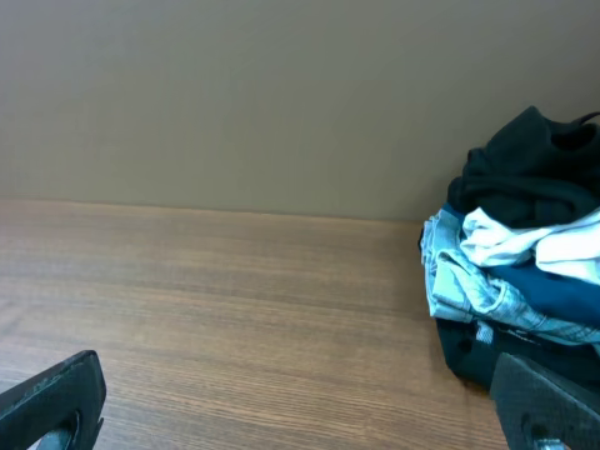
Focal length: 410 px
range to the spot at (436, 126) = 54.1 cm
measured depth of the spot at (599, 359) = 31.8 cm
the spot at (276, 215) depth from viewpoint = 65.3 cm
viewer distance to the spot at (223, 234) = 59.8 cm
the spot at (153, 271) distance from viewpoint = 50.8 cm
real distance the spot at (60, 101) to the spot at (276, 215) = 38.6 cm
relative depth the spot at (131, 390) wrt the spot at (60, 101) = -30.5 cm
